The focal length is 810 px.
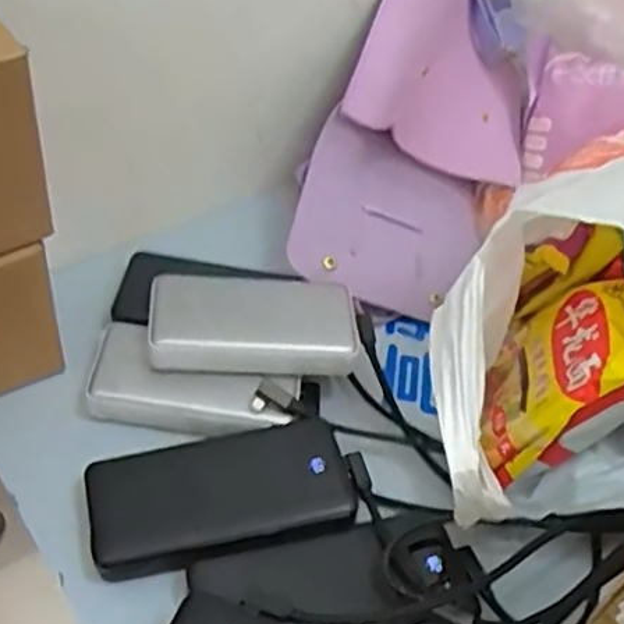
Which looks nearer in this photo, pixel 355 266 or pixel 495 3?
pixel 355 266

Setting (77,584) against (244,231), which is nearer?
(77,584)

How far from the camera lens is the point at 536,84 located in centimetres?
70.9

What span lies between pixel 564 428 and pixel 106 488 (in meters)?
0.27

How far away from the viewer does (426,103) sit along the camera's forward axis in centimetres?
66.8

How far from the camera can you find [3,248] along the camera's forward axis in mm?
461

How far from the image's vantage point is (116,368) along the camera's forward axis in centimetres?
53.9

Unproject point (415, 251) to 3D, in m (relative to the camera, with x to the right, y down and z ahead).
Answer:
(0.082, -0.048, 0.662)

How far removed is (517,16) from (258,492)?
0.47 metres

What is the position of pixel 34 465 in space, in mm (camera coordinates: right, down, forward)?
(-178, 99, 503)

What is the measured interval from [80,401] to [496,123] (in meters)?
0.44

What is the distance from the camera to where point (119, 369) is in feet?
1.76

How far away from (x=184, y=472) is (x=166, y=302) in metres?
0.12

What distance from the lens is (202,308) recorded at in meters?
0.56

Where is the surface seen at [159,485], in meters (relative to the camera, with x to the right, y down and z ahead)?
(-0.093, 0.106, 0.483)

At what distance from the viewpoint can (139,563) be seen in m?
0.45

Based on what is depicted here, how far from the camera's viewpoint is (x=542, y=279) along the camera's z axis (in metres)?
0.59

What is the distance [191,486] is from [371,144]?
32.2 cm

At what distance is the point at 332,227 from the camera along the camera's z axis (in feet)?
2.09

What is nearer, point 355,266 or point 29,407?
point 29,407

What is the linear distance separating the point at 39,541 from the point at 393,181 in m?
0.39

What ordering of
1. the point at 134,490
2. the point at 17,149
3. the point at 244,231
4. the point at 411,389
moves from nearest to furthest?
1. the point at 17,149
2. the point at 134,490
3. the point at 411,389
4. the point at 244,231

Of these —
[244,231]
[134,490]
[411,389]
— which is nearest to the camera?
[134,490]
